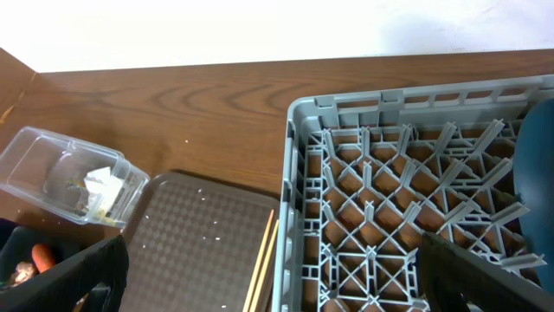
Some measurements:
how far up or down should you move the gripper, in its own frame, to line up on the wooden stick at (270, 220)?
Down by 21.7 centimetres.
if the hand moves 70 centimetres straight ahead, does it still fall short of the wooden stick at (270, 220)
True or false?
False.
